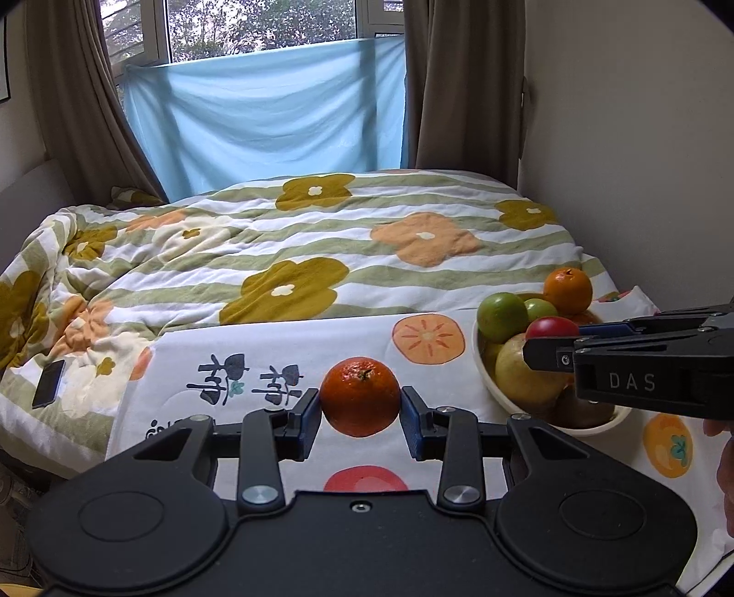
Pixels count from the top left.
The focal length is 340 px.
the printed white cloth seen at (183, 367)/the point at (169, 235) closer to camera - The printed white cloth seen at (183, 367)
the printed white cloth seen at (183, 367) to the point at (500, 60) straight line - 1523 millimeters
the point at (606, 332) camera depth - 161 millimeters
the point at (366, 131) distance to camera - 1387 millimeters
